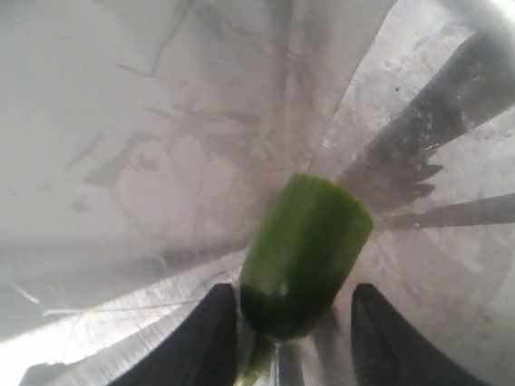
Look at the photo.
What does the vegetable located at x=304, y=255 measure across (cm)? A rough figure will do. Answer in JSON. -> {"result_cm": 3}
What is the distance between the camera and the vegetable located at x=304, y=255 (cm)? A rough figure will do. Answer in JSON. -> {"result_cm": 11}
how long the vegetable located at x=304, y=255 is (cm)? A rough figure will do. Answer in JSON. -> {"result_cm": 4}
